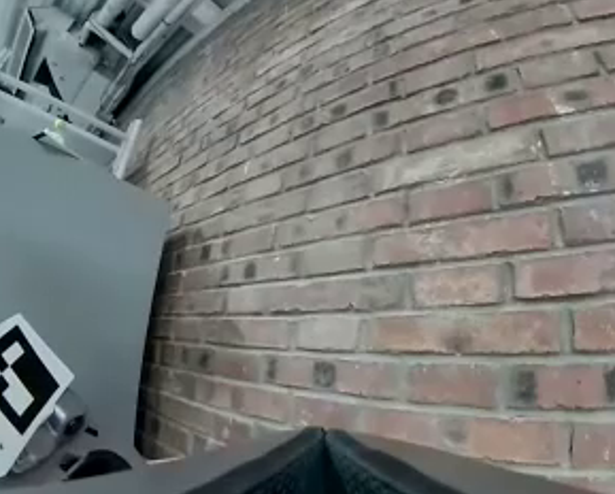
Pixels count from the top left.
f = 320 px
**Question:** Report the depth value at the point at (413, 33).
**Answer:** 0.537 m

**Question:** Report the depth value at the point at (552, 109).
**Answer:** 0.343 m

**Question:** Report the depth value at the point at (379, 250).
**Answer:** 0.441 m

**Question:** Report the depth value at the point at (139, 482).
**Answer:** 0.065 m

**Question:** Report the depth value at the point at (326, 243).
**Answer:** 0.506 m

**Question:** Report the depth value at the point at (207, 465).
**Answer:** 0.076 m

